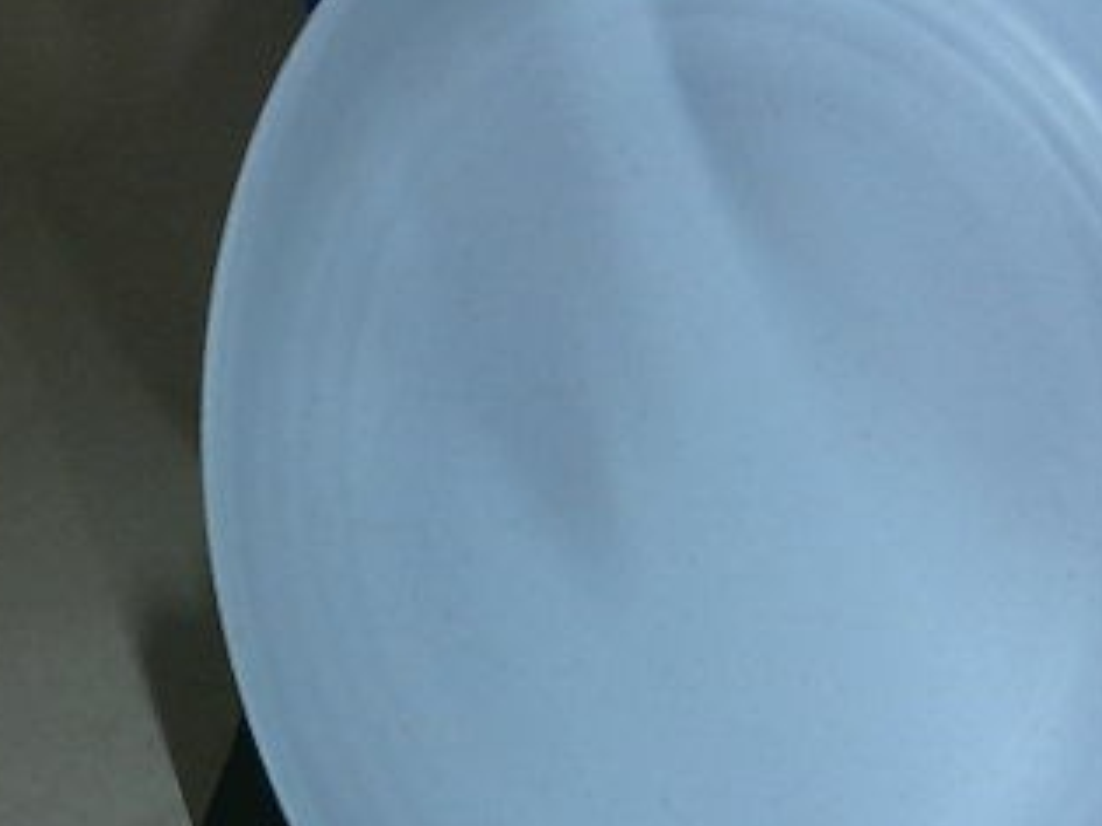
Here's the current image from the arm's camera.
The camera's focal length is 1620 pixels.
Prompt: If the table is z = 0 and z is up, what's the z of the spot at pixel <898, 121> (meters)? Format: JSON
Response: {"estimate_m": 0.028}

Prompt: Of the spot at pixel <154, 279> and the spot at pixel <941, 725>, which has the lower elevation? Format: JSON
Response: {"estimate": "spot at pixel <154, 279>"}

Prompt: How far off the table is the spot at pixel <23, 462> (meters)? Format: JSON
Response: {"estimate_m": 0.000}

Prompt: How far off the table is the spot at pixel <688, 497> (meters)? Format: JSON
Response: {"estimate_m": 0.030}

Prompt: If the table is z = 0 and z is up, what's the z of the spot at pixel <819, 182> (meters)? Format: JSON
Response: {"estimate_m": 0.026}

